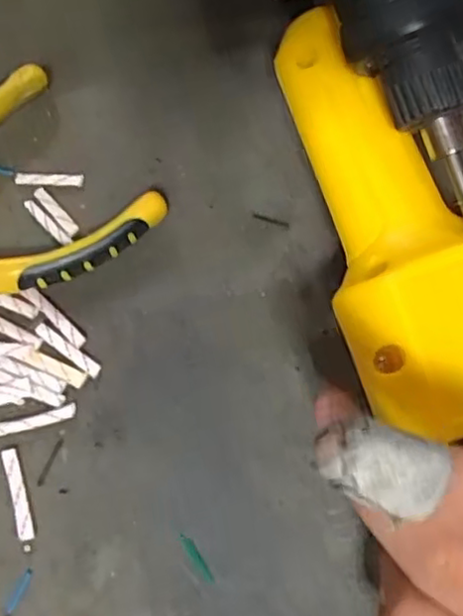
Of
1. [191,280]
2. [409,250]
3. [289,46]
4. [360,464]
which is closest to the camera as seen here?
[360,464]

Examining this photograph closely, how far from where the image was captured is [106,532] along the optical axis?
0.759 ft

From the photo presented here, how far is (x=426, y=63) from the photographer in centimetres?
18.1

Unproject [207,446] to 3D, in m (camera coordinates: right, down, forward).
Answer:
(-0.008, 0.044, 0.236)

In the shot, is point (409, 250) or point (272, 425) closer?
point (409, 250)

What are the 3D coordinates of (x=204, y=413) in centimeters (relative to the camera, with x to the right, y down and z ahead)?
(-0.9, 3.4, 23.8)

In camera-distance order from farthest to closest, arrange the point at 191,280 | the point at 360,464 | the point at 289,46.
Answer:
the point at 191,280 → the point at 289,46 → the point at 360,464

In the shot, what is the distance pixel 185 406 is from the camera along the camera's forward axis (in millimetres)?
239

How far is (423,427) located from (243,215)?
10.8 cm

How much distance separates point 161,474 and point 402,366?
0.304ft

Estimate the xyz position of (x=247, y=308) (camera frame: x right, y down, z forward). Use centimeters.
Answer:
(0.6, -0.2, 24.5)

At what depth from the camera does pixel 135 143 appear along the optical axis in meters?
0.27

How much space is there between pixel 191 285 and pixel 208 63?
104 millimetres

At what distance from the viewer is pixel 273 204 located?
25.5cm

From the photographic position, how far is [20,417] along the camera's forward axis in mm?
241

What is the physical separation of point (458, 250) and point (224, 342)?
0.304 ft

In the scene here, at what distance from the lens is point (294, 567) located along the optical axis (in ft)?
0.73

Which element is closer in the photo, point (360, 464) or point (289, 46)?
point (360, 464)

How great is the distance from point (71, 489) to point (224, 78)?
17.1 cm

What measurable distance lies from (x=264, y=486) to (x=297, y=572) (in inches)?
1.02

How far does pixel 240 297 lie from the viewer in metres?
0.25

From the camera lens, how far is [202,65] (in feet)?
0.90
